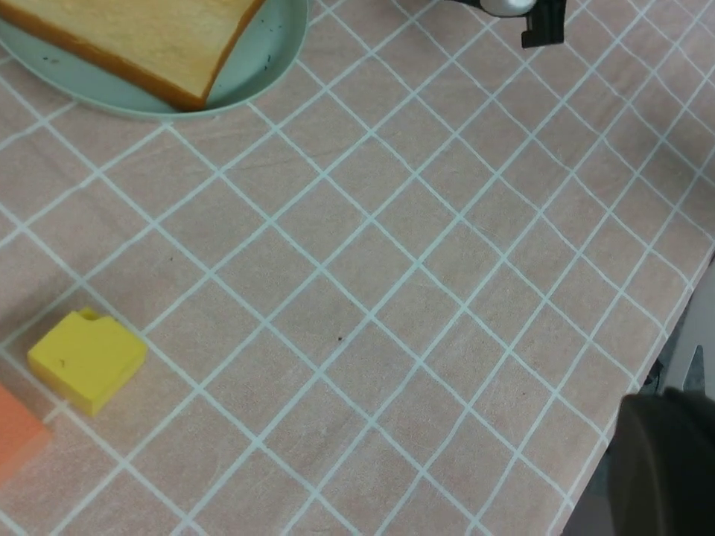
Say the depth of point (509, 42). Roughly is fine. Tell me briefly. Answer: The depth of point (509, 42) is 54 cm.
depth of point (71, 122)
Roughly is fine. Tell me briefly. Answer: In camera coordinates, point (71, 122) has a depth of 40 cm.
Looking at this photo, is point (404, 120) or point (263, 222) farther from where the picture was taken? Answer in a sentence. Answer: Measured from the camera, the farther of point (404, 120) and point (263, 222) is point (404, 120).
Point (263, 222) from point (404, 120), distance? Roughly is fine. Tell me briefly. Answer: distance from point (263, 222) to point (404, 120) is roughly 14 cm
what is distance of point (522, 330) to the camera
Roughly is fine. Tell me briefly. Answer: Point (522, 330) appears at a camera distance of 44 cm.
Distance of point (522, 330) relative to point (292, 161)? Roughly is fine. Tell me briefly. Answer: The distance separating point (292, 161) and point (522, 330) is roughly 19 cm.
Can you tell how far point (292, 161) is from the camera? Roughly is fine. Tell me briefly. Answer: By my estimate, point (292, 161) is 44 cm from the camera.
